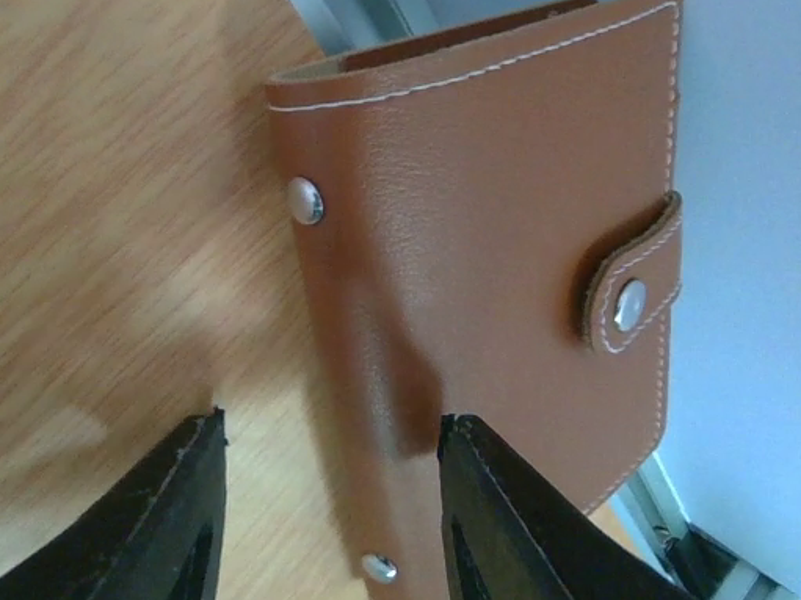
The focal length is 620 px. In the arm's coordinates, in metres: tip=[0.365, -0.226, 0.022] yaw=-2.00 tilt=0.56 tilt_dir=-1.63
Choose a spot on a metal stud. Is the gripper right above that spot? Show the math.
Metal stud: pixel (306, 202)
Going straight down, the gripper lands at: (300, 415)
Offset right in the picture ≈ -0.005 m
Offset up in the picture ≈ 0.040 m
Picture right, in the arm's axes = (cos(yaw), sin(yaw)) = (cos(-2.00), sin(-2.00)) = (-0.416, -0.909)
Picture up, in the arm's axes = (-sin(yaw), cos(yaw)) = (0.909, -0.416)
Move = offset right × picture right + offset up × picture up = -0.005 × (-0.416, -0.909) + 0.040 × (0.909, -0.416) = (0.038, -0.012) m
Goal = tip + move = (0.365, -0.226) + (0.038, -0.012) = (0.403, -0.238) m
Distance to move = √(0.038² + (-0.012)²) = 0.040 m
Lined up (within 0.02 m)? 0.040 ≥ 0.02, so no
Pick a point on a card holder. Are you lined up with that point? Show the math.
Card holder: pixel (477, 169)
Going straight down, the gripper lands at: (300, 415)
Offset right in the picture ≈ 0.019 m
Offset up in the picture ≈ 0.042 m
Picture right, in the arm's axes = (cos(yaw), sin(yaw)) = (cos(-2.00), sin(-2.00)) = (-0.416, -0.909)
Picture up, in the arm's axes = (-sin(yaw), cos(yaw)) = (0.909, -0.416)
Move = offset right × picture right + offset up × picture up = 0.019 × (-0.416, -0.909) + 0.042 × (0.909, -0.416) = (0.030, -0.035) m
Goal = tip + move = (0.365, -0.226) + (0.030, -0.035) = (0.395, -0.261) m
Distance to move = √(0.030² + (-0.035)²) = 0.046 m
Lined up (within 0.02 m)? 0.046 ≥ 0.02, so no
